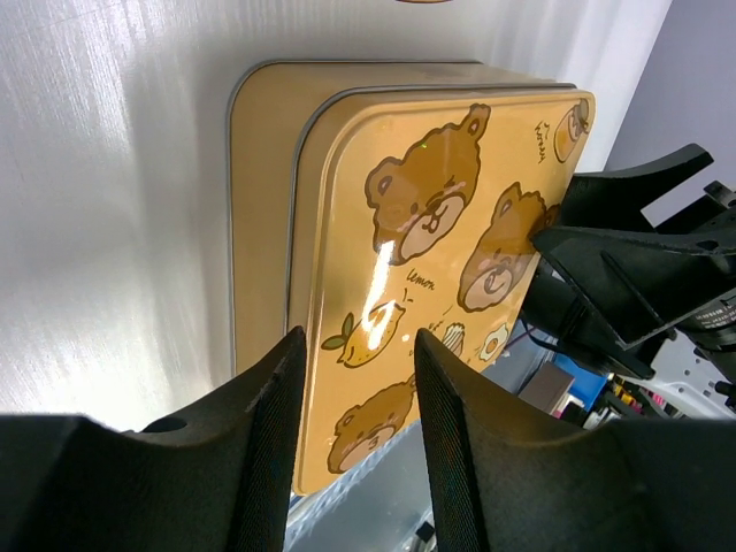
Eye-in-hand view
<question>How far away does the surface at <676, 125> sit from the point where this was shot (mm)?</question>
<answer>620 millimeters</answer>
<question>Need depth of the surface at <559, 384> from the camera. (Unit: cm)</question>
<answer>90.6 centimeters</answer>
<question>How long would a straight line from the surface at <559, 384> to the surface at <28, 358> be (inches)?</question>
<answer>36.6 inches</answer>
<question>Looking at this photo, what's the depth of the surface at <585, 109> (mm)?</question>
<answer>219 millimeters</answer>
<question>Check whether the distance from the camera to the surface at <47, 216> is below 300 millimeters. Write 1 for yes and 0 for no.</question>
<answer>1</answer>
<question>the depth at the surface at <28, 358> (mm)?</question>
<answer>138 millimeters</answer>
